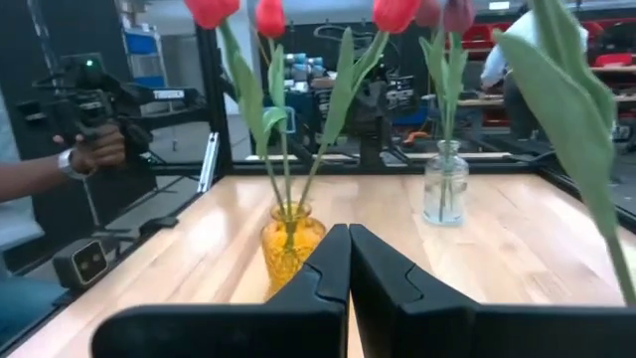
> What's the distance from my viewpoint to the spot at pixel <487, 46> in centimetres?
378.4 centimeters
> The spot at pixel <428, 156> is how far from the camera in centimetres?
86.4 centimeters
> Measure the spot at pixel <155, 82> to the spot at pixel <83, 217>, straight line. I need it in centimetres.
221.5 centimeters
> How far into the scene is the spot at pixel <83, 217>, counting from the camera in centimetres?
232.0 centimeters
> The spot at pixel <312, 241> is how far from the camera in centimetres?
34.0 centimeters
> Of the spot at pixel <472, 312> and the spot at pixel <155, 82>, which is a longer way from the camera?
the spot at pixel <155, 82>
